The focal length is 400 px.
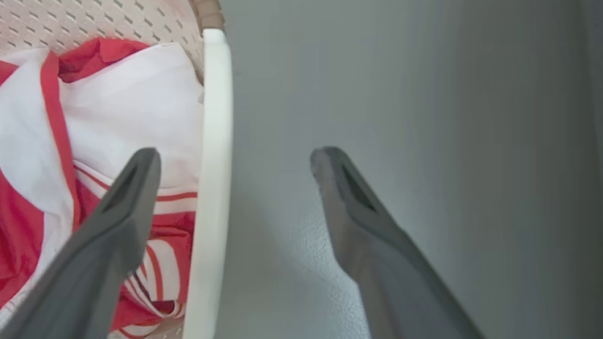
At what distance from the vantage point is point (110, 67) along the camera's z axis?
216mm

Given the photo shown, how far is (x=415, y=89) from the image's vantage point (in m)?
0.277

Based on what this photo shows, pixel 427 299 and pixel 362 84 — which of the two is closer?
pixel 427 299

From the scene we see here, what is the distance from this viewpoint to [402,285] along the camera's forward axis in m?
0.079

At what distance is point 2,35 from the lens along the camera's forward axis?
0.677 feet

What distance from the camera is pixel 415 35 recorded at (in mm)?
281

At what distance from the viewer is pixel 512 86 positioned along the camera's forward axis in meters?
0.277

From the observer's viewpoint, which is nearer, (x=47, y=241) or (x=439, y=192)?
(x=47, y=241)

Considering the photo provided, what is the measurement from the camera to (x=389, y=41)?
0.919 feet

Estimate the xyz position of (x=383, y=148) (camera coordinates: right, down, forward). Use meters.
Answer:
(0.053, -0.014, 0.272)

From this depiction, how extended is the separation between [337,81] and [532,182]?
0.431 ft

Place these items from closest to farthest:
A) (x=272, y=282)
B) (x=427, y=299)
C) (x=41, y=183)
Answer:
(x=427, y=299), (x=41, y=183), (x=272, y=282)

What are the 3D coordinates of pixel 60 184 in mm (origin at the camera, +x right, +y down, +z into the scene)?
(-130, 10, 198)

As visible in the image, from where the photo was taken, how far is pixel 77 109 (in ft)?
0.691

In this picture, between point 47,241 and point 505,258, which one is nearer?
point 47,241

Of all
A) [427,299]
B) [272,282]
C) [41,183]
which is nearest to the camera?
[427,299]

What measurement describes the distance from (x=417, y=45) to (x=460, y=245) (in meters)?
0.133

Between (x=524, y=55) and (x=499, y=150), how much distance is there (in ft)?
0.208

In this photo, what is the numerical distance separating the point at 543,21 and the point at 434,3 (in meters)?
0.065

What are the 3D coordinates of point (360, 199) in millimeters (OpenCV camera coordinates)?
(13, 7, 98)

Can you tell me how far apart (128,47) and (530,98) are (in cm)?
25.0

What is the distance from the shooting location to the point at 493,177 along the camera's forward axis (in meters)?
0.281

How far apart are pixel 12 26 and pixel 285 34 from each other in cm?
17.7
